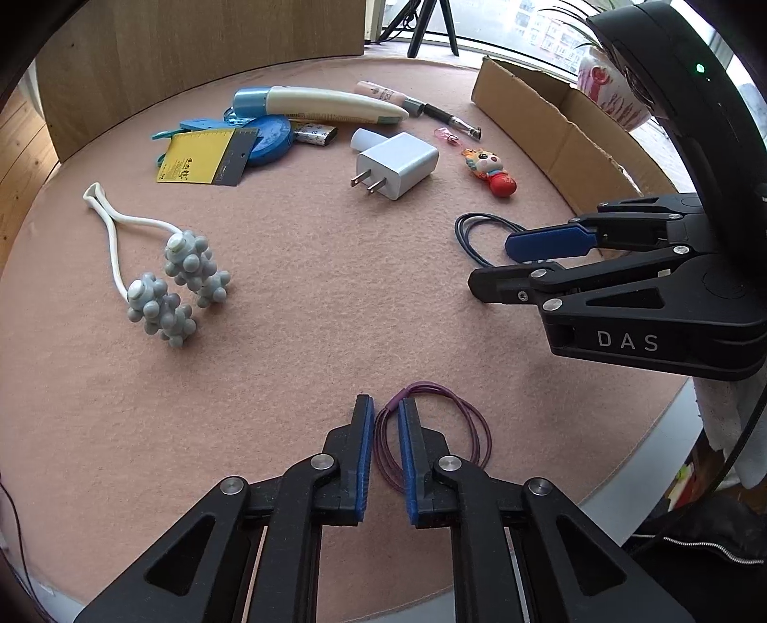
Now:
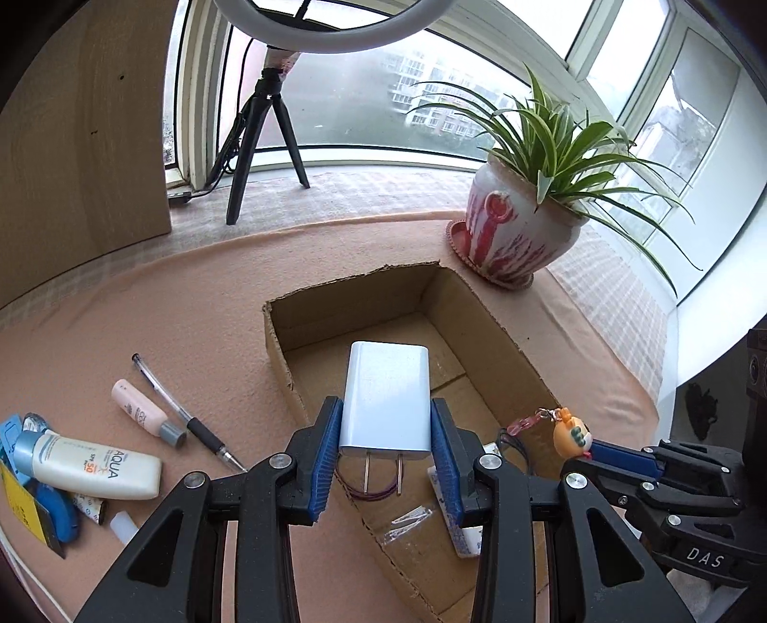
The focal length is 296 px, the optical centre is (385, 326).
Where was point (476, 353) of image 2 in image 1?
[598, 137]
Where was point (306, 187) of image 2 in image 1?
[457, 56]
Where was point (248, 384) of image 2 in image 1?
[459, 107]
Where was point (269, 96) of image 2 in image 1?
out of view
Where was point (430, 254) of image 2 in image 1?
hidden
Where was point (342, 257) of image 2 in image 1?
hidden
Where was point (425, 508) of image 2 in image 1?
hidden
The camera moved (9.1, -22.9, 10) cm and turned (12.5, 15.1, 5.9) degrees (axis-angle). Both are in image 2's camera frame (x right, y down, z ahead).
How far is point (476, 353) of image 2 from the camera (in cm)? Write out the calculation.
Match in image 1: (598, 137)
Lens distortion: too large to triangulate
Depth ≈ 25.8 cm
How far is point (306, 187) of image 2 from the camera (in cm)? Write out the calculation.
Match in image 1: (457, 56)
Lens distortion: too large to triangulate
Depth ≈ 40.4 cm
